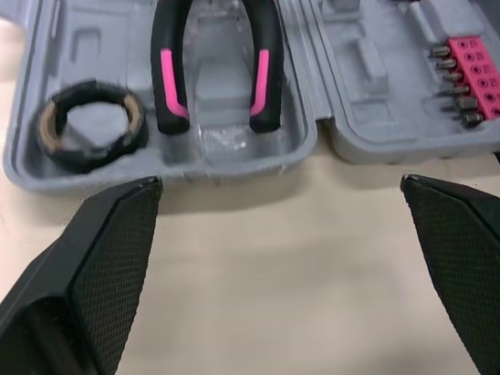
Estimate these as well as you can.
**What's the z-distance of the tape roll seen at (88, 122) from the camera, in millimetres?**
153 millimetres

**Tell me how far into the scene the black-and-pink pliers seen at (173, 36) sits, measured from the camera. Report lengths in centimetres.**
13.8 centimetres

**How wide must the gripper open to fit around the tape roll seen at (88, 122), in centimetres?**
4.2 centimetres

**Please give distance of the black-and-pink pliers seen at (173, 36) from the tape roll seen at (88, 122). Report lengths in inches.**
2.1 inches

